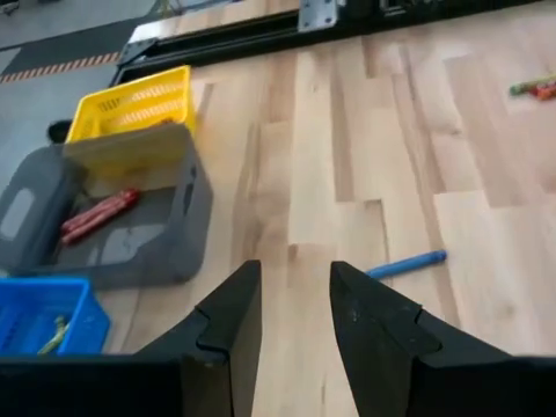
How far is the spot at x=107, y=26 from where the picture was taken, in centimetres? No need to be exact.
Depth: 282cm.
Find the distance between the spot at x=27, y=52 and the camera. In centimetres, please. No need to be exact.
That's 288cm.
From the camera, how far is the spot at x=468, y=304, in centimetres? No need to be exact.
I'd estimate 28cm.
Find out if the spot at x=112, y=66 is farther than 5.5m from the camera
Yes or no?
no
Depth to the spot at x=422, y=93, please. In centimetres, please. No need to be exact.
Around 42cm.
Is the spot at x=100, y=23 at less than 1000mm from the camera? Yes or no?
no
